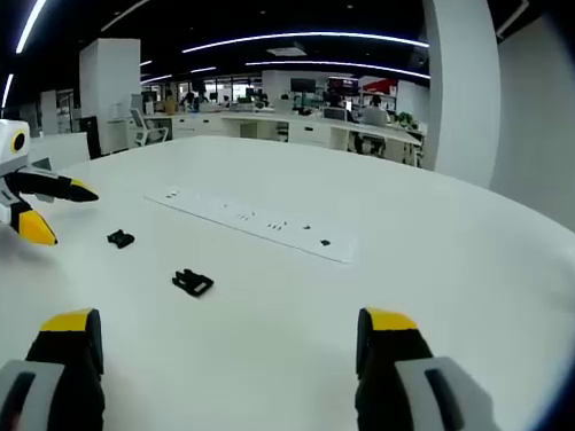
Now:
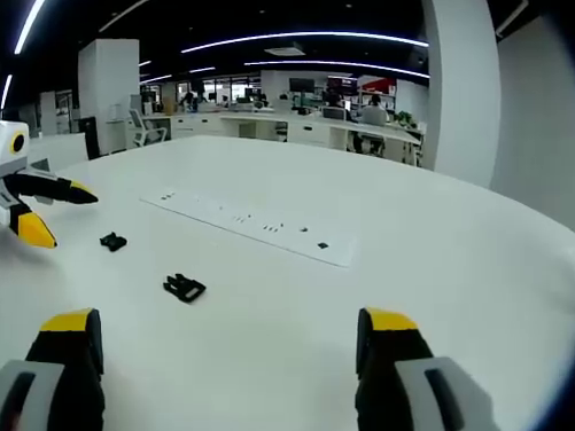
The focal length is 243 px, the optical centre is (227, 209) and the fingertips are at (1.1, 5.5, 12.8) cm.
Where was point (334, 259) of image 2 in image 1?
[337, 256]
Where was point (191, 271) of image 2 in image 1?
[198, 267]
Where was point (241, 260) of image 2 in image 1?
[246, 257]
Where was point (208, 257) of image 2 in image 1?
[214, 254]
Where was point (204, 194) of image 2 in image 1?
[207, 192]
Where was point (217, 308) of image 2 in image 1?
[221, 305]
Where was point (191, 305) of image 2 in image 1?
[198, 299]
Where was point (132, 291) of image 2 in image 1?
[137, 288]
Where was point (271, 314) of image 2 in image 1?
[276, 308]
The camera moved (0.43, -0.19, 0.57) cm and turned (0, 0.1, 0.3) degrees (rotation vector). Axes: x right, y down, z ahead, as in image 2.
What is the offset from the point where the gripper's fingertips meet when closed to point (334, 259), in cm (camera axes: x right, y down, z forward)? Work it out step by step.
In image 1: (337, 256)
Lens distortion: small
Corrected for the turn = (337, 256) rotated by (0, -0.1, -0.3) degrees = (337, 255)
Shift in y = 255 - 259 = -4 px, too small to triangulate
Depth by eye ≈ 20.7 cm
Right of the camera ≈ 9.9 cm
Down from the camera ≈ 4.7 cm
From the fingertips = (right, down, depth) - fingertips = (9.9, 4.7, 20.7) - (1.1, 5.5, 12.8) = (8.8, -0.8, 7.9) cm
Would the fingertips close on that exact spot? no
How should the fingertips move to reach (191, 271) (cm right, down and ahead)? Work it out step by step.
In image 1: (198, 267)
Lens distortion: small
Corrected for the turn = (198, 267) rotated by (0, -0.1, -0.3) degrees = (198, 267)
Shift in x = 198 - 191 = 7 px, too small to triangulate
Depth by eye ≈ 20.0 cm
Right of the camera ≈ -3.0 cm
Down from the camera ≈ 5.3 cm
From the fingertips = (right, down, depth) - fingertips = (-3.0, 5.3, 20.0) - (1.1, 5.5, 12.8) = (-4.1, -0.2, 7.2) cm
Would the fingertips close on that exact spot? no
